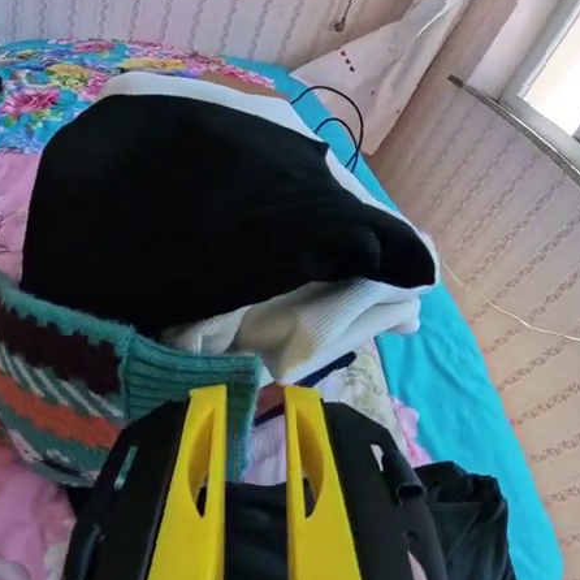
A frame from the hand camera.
**What is the true 3D distance from the point at (13, 113) to the point at (59, 120)? Report lengths in inches.**
6.0 inches

**Measure the straight-line distance from the point at (363, 539) to the point at (21, 546). Report lengths in inches.**
14.4 inches

**Where along the depth axis is the point at (70, 105), counting from the camera? Report lengths in inches.**
31.7 inches

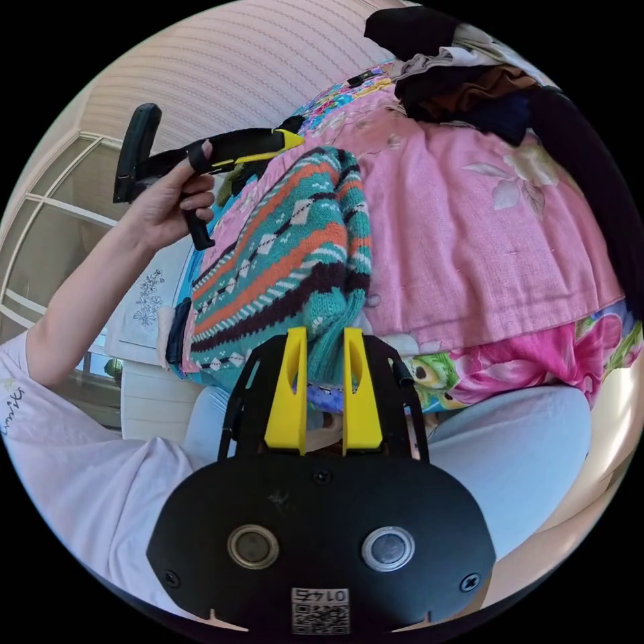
**What is the true 3D distance from the point at (442, 327) to the point at (408, 184)? Report lengths in inches.**
6.7 inches

**Measure the straight-line distance from the point at (363, 390) to the point at (382, 295). Report lengths in inches.**
5.0 inches

**Where along the depth axis is the point at (461, 325), counting from the camera? Report lengths in inches.**
5.4 inches

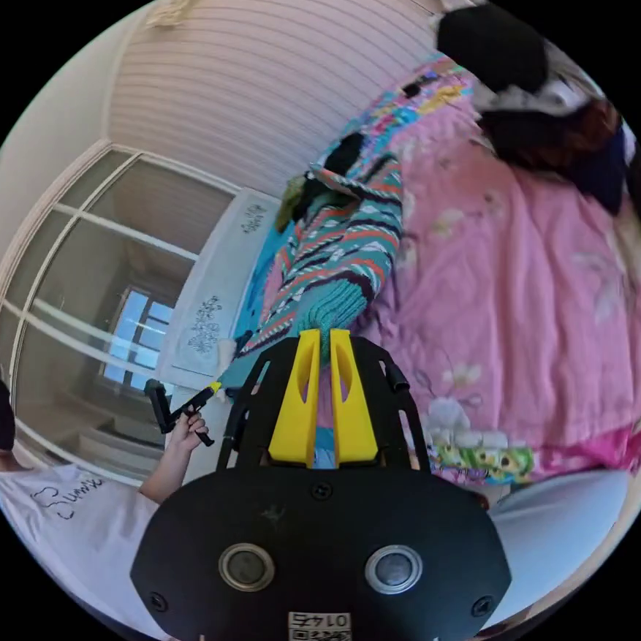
**What is the true 3D distance from the point at (184, 378) to the point at (224, 177)? Report lengths in inches.**
77.7 inches

**Measure the straight-line distance from the point at (261, 217) to the point at (478, 289). Report lengths in inches.**
77.8 inches

**Where along the depth axis is the point at (261, 217), counting from the camera? Report lengths in inches.**
69.9 inches

